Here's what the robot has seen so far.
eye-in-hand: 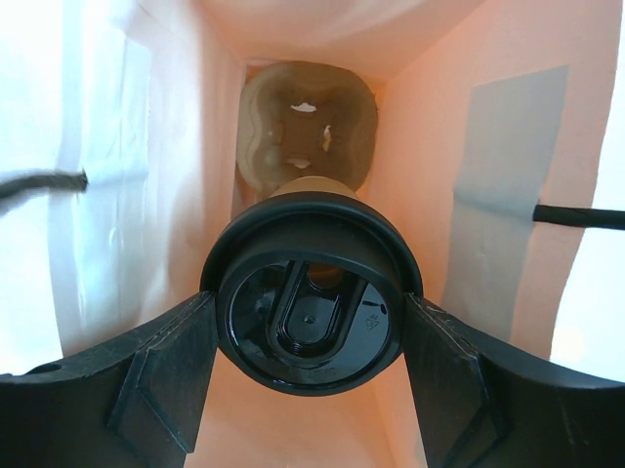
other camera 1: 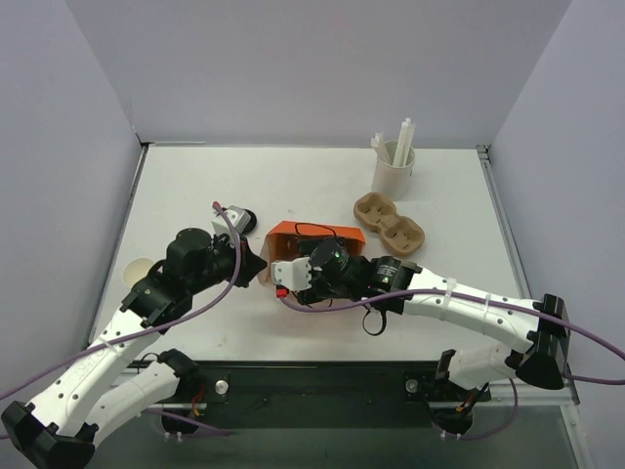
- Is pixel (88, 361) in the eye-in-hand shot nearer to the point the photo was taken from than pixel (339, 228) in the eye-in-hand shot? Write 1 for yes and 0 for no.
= 1
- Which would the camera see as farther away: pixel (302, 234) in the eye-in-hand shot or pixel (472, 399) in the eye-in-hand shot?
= pixel (302, 234) in the eye-in-hand shot
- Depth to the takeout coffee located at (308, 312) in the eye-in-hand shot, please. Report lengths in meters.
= 0.14
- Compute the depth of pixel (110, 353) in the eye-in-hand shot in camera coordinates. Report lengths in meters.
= 0.08
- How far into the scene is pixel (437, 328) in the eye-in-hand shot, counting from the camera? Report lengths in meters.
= 0.10
